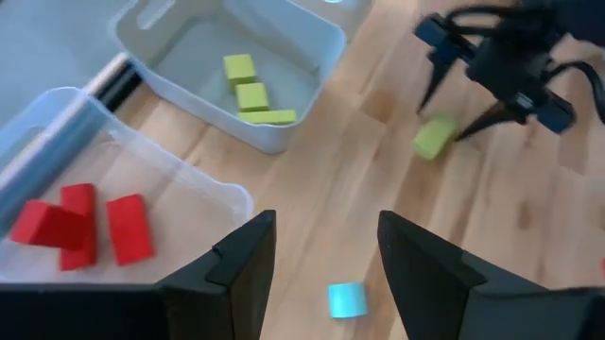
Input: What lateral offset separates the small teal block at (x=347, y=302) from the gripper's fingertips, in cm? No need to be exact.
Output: In the left-right direction, the small teal block at (x=347, y=302) is displaced from the claw by 3cm to the right.
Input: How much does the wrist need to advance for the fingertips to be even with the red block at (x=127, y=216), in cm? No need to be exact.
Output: The red block at (x=127, y=216) lies ahead of the gripper tips, along the gripper axis, by 15cm.
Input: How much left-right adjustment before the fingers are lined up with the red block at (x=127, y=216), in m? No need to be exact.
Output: The TCP must translate sideways to align with the red block at (x=127, y=216), by 0.17m to the left.
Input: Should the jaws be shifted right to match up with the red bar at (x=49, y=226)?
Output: No
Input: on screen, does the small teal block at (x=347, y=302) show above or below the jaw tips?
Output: In the photo, the small teal block at (x=347, y=302) is below the jaw tips.
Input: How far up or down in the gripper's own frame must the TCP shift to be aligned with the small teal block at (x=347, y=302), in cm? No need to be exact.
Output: In the gripper frame, the vertical correction needed to align with the small teal block at (x=347, y=302) is 16cm down.
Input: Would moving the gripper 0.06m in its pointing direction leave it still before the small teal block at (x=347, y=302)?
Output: Yes
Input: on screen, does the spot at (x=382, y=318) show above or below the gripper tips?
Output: The spot at (x=382, y=318) appears below the gripper tips in the photo.
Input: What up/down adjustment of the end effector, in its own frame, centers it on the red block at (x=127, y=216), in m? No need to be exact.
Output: The TCP, moving up or down in the gripper frame to center on the red block at (x=127, y=216), needs to go 0.08m down.
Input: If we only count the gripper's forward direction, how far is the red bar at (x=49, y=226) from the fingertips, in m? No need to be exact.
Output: Counting only the direction the gripper points, the red bar at (x=49, y=226) is ahead of the jaw tips by 0.10m.
